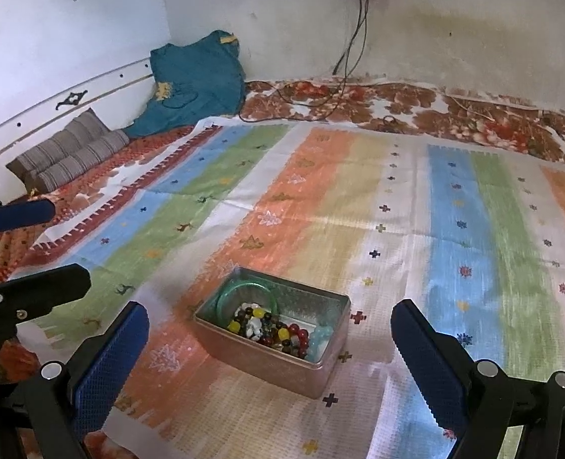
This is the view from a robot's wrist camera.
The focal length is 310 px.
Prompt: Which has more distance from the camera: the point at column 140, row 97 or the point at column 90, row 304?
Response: point at column 140, row 97

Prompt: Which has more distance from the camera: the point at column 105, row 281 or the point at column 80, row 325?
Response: point at column 105, row 281

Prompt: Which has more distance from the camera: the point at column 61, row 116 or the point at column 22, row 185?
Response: point at column 61, row 116

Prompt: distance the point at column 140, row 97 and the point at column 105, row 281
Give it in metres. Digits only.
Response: 1.002

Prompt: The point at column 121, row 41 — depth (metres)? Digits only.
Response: 1.000

